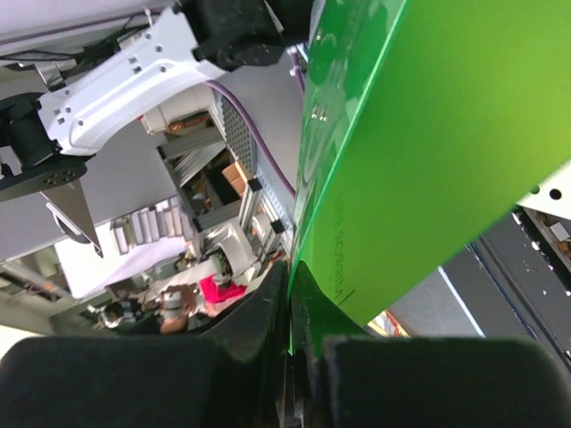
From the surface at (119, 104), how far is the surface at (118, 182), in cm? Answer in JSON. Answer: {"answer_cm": 200.1}
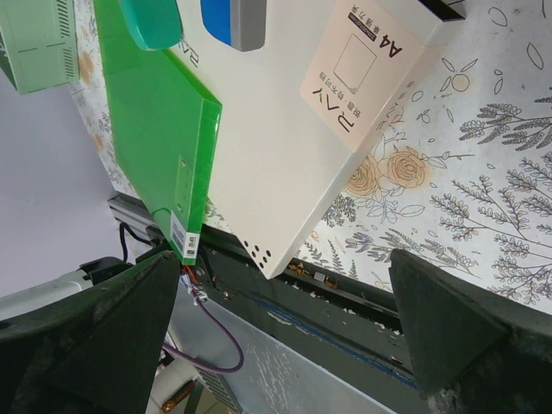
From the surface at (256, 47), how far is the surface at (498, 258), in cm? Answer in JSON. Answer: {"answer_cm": 21.1}
